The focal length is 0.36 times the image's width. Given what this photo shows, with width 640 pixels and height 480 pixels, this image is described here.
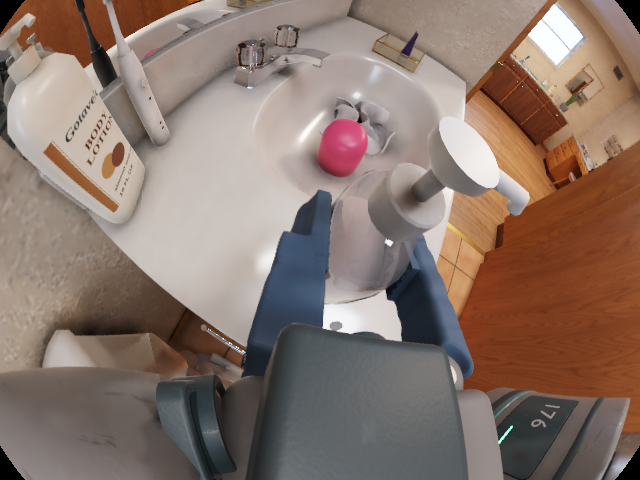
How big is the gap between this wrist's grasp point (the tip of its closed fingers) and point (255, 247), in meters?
0.127

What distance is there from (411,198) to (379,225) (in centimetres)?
1.7

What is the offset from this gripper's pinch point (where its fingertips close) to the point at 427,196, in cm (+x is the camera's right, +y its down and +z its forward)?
(3.3, 0.2, -7.9)

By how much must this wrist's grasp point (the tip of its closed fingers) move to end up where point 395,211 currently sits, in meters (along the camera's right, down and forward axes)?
(0.022, 0.007, -0.076)

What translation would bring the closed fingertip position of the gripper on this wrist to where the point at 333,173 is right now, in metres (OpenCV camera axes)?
(0.023, -0.113, 0.286)

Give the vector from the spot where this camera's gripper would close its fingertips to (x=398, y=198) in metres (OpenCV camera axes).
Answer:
(0.023, 0.003, -0.076)

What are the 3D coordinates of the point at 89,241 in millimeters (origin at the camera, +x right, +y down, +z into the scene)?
(-388, 3, 246)

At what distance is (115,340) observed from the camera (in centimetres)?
32.3

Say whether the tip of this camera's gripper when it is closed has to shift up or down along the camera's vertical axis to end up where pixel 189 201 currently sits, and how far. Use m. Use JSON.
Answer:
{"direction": "up", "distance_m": 0.030}

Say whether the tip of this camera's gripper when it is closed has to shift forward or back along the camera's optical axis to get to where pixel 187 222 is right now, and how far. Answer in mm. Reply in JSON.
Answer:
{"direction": "forward", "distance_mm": 89}

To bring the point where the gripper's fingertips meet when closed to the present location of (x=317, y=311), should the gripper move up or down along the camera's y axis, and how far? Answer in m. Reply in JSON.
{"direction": "down", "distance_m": 0.038}

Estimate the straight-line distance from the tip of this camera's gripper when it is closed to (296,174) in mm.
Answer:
284

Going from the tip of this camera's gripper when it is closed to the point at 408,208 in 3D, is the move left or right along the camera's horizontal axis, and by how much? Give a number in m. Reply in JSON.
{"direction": "right", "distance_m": 0.026}

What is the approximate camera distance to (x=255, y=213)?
260mm

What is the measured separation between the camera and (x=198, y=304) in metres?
0.217

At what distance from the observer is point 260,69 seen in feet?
0.997

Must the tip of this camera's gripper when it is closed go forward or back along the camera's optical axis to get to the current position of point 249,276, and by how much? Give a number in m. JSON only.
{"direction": "forward", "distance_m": 0.088}

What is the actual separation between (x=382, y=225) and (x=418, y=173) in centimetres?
2.5

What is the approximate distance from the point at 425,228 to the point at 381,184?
0.023m

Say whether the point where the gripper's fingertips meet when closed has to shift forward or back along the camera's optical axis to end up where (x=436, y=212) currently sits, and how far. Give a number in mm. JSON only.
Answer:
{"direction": "back", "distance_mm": 74}
